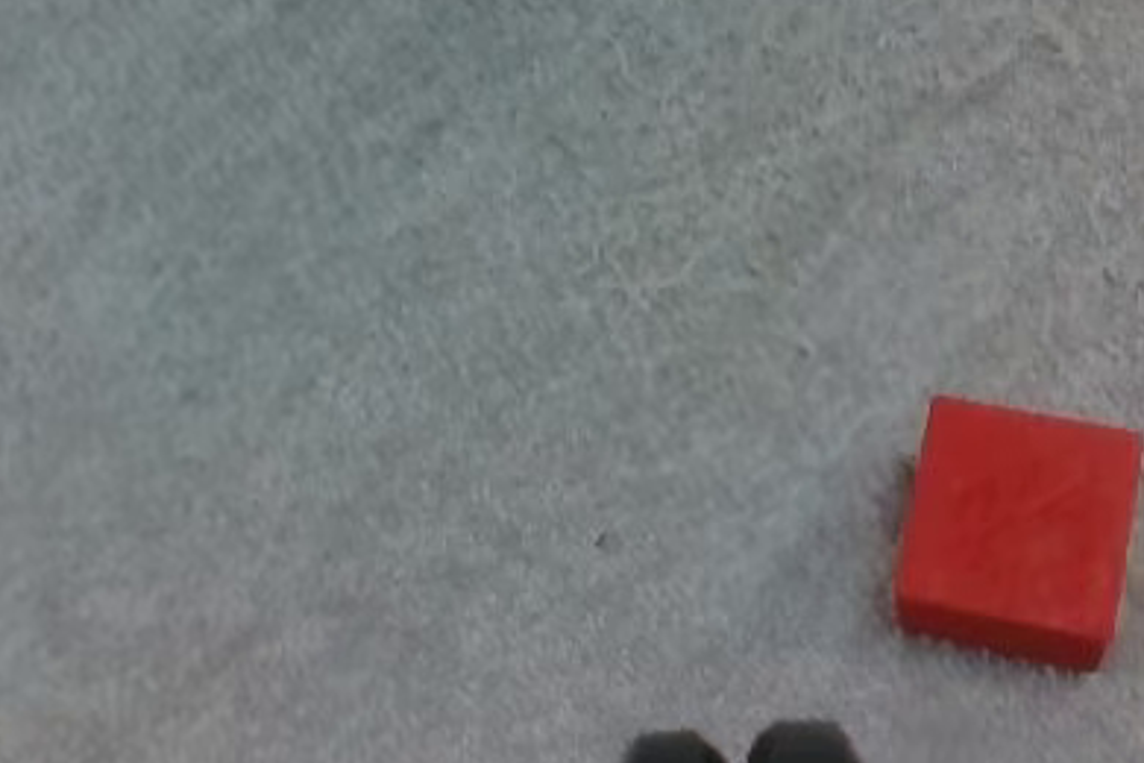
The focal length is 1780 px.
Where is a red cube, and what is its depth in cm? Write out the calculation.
Position in the image: (1019, 532)
Edge pixels: (995, 652), (1036, 412)
Size in pixels = √((1036 − 995)² + (652 − 412)²) = 243 px
Physical size ≈ 4.8 cm
Distance = focal length × physical size / size in pixels = 1780 × 4.8 / 243 = 35.2 cm
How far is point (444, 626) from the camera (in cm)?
37.4
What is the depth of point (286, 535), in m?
0.386
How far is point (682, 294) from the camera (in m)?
0.389
